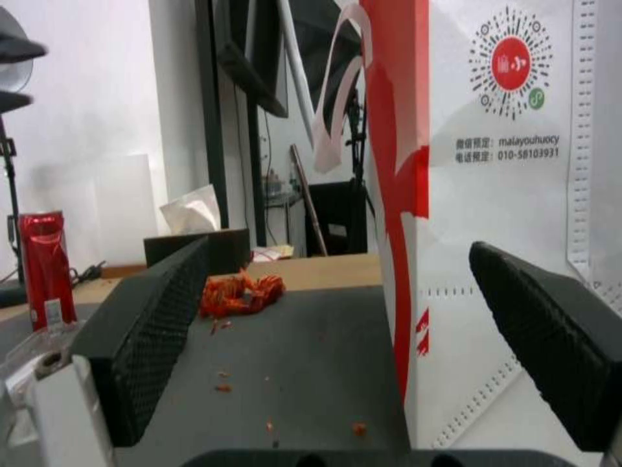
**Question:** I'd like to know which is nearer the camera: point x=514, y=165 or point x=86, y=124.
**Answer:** point x=514, y=165

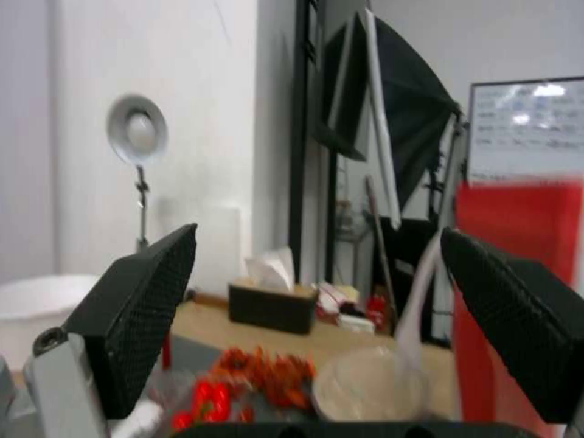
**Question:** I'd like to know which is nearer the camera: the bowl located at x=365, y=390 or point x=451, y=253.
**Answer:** point x=451, y=253

